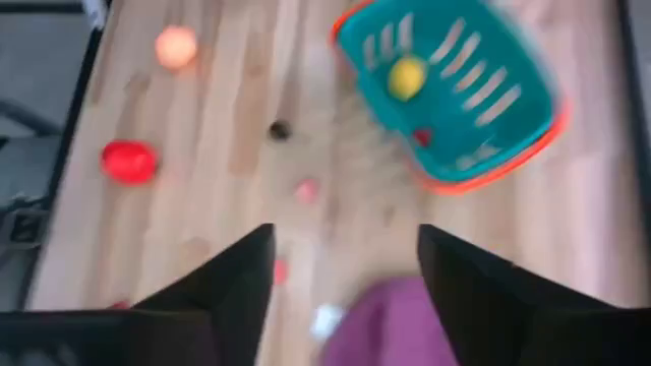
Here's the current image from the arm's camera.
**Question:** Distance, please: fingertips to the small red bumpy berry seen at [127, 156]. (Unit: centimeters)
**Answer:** 38.7

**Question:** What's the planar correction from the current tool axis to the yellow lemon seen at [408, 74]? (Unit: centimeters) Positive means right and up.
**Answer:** (9.0, 3.7)

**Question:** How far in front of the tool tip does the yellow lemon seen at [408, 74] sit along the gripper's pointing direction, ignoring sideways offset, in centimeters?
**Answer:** 32.7

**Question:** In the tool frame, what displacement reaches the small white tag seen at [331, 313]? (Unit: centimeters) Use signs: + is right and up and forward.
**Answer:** (-0.5, -21.9, 20.6)

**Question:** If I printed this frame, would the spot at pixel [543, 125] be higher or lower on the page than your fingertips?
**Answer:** higher

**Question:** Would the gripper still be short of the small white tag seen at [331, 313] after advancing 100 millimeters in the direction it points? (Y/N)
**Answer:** Y

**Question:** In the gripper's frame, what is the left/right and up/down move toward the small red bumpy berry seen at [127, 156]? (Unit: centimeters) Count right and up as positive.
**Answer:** (-25.2, -5.5)

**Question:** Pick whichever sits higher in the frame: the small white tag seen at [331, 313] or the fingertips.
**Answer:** the fingertips

